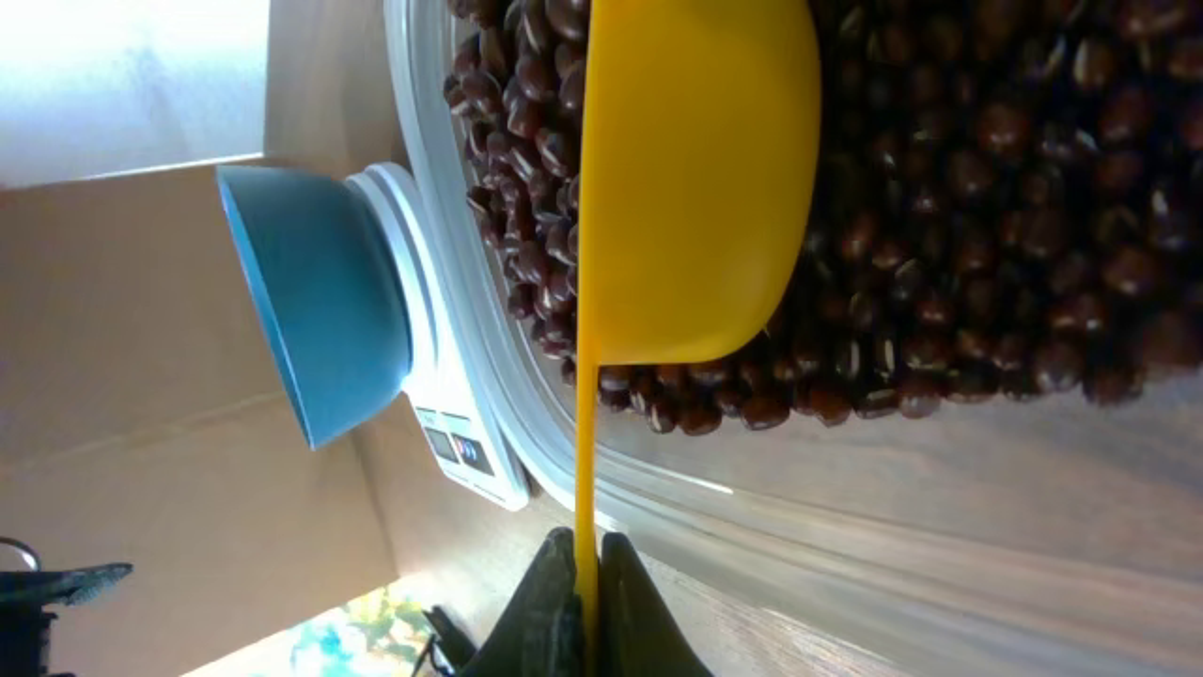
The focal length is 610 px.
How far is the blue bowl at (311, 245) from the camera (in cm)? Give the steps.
Real span ≈ 14.2 cm
Edges: (283, 170), (371, 416)
Apparent span = √((371 - 283)² + (416 - 170)²) = 261 px
Depth = focal length × real span / apparent span = 610 × 14.2 / 261 = 33.2 cm
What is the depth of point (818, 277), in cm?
9.6
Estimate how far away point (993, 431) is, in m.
0.119
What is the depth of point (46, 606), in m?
0.456
